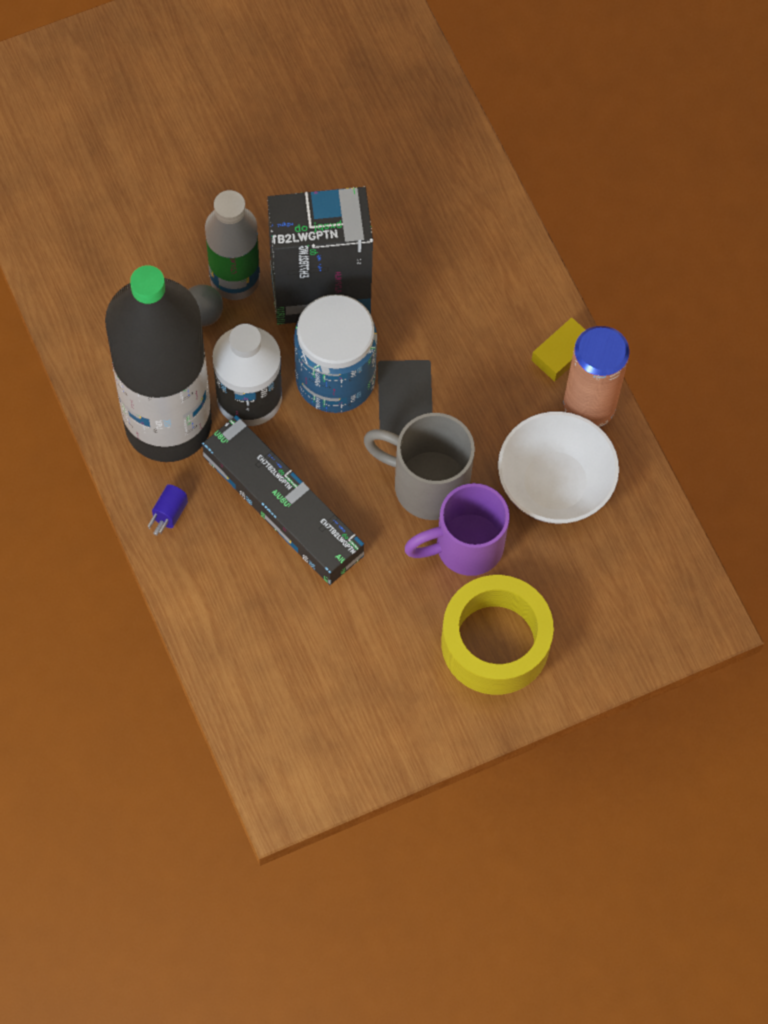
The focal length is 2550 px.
> Give me the range from the camera to the jar located at 335,353. [feet]
around 8.1 ft
> From where this photo was taken, how far away is the mug located at 467,531? [feet]
around 8.3 ft
> How much distance separates the camera from the card located at 403,392? [feet]
around 8.4 ft
> Distance, the card located at 403,392 to the bottle located at 159,366? [feet]
around 1.1 ft
> What depth does the camera see the bottle located at 159,366 at? [feet]
around 7.7 ft
> Give me the direct distance from the point at 241,246 to the mug located at 467,531. [feet]
around 1.2 ft
> What's the distance from my viewpoint to the point at 201,416? [feet]
around 8.2 ft
> Could you work out the distance between the jar located at 335,353 and the point at 290,528? [feet]
around 0.6 ft
